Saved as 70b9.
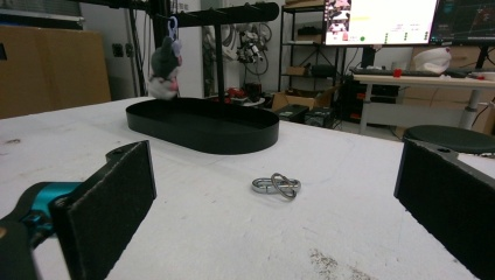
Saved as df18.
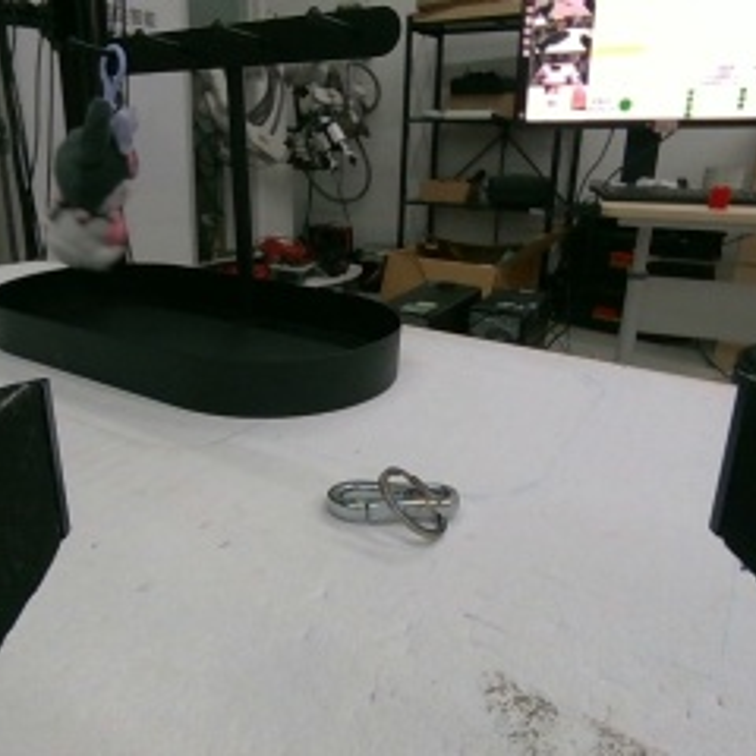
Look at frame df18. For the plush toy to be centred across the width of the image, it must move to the right.
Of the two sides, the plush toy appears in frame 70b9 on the left.
